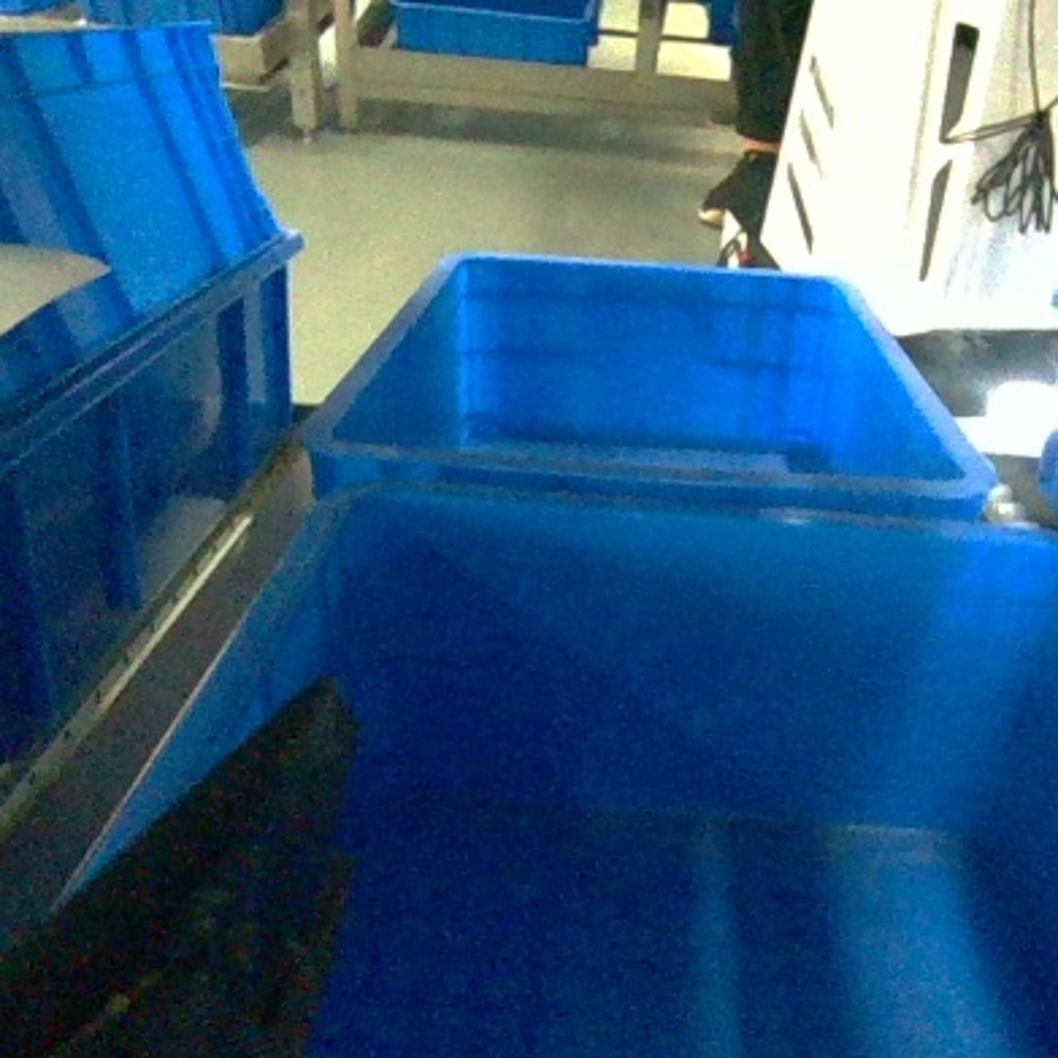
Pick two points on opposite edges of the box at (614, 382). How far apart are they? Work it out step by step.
Real size ≈ 31.9 cm
Edge pixels: (350, 371), (931, 397)
Size in the image = sqrt((931 - 350)^2 + (397 - 371)^2) = 582 px
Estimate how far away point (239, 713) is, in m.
0.32
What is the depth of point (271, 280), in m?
0.82
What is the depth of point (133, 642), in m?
0.61
